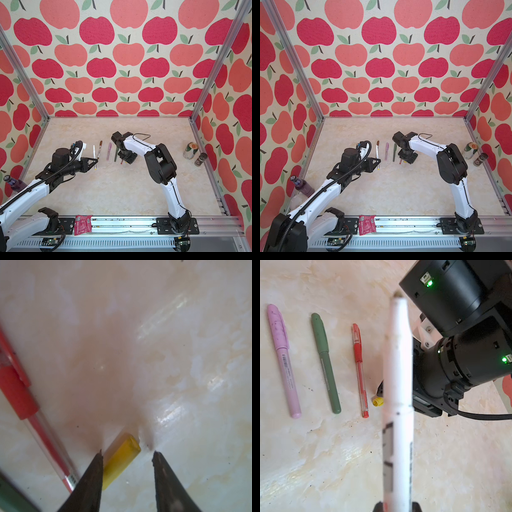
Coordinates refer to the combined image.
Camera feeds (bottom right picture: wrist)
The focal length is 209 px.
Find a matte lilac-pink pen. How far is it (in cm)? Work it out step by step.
Position in the image: (282, 362)
Edges: (272, 304), (298, 418)
Size in the image = √((298 - 272)² + (418 - 304)²) = 117 px
Real size ≈ 13.8 cm
Depth = focal length × real size / size in the image = 209 × 13.8 / 117 = 24.7 cm
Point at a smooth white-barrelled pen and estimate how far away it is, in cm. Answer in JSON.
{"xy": [397, 404], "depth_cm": 6.3}
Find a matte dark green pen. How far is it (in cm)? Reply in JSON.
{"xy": [325, 362], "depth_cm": 28.2}
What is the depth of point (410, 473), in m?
0.07
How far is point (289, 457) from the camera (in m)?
0.22
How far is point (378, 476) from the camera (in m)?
0.28
